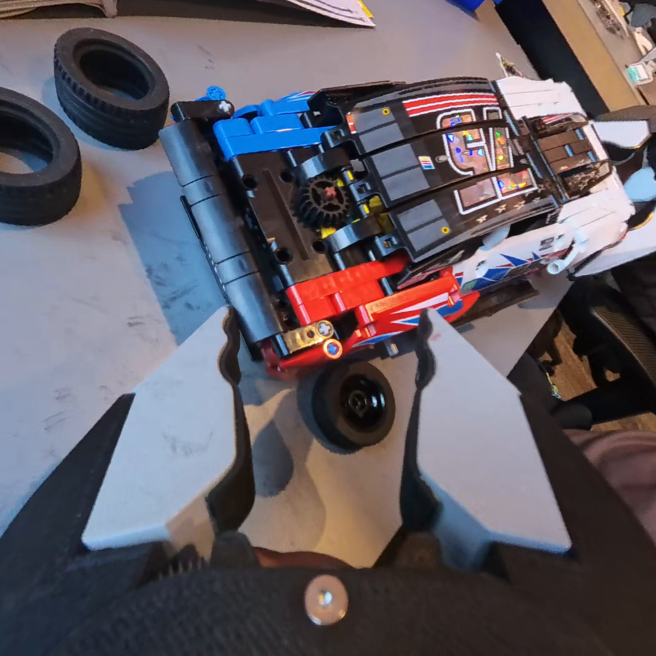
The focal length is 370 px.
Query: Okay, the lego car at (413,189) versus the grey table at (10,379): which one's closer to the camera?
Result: the grey table
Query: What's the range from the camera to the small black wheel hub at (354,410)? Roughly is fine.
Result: 7 inches
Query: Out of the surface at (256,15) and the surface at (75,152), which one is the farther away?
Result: the surface at (256,15)
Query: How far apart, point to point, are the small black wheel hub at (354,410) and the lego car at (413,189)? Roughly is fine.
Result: 4 inches
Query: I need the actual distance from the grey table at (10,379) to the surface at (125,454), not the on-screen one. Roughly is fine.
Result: 3 inches
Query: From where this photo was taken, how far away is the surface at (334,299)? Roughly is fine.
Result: 6 inches
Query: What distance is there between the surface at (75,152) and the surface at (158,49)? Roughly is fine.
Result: 4 inches
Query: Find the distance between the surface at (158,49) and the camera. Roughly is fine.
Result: 8 inches
